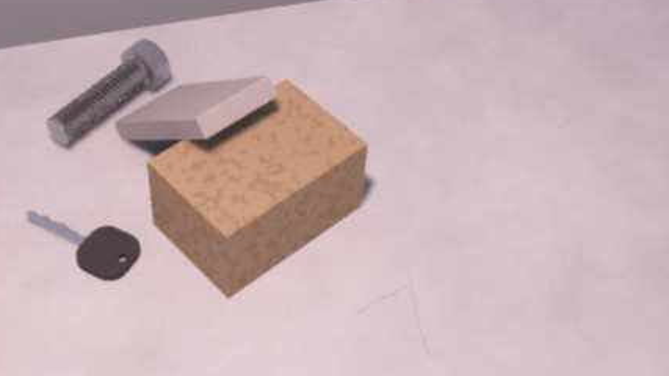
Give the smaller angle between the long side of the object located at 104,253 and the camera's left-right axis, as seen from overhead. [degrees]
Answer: 27
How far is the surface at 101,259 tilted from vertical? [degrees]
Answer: 90
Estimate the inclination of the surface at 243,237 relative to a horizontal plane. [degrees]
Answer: 89
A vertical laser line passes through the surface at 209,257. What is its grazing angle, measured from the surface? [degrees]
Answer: 0
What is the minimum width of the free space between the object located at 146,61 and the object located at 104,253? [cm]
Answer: 4.0
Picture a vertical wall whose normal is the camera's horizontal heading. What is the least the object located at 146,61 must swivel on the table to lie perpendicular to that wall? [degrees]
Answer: 34
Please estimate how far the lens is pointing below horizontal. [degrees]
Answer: 49
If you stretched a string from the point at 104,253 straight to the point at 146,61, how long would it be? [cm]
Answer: 10.8
